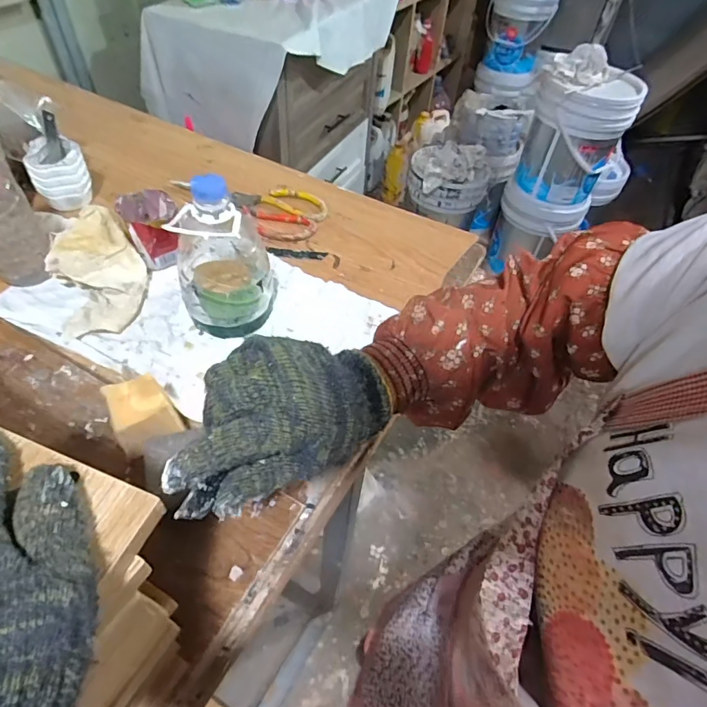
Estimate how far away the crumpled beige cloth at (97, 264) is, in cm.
53.4
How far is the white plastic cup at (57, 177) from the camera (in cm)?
64.6
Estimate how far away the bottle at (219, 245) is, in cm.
50.5
